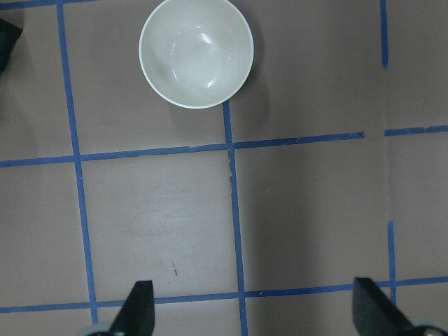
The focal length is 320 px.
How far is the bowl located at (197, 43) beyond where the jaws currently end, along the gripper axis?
Roughly 351 mm
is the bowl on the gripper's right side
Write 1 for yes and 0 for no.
0
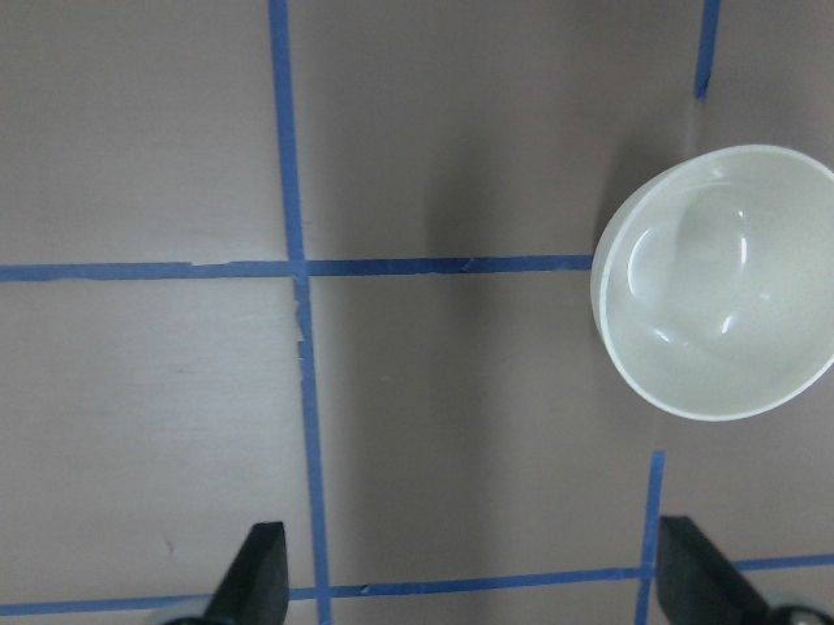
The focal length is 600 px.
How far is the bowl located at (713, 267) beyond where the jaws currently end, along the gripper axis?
Roughly 251 mm
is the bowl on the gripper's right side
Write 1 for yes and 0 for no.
1
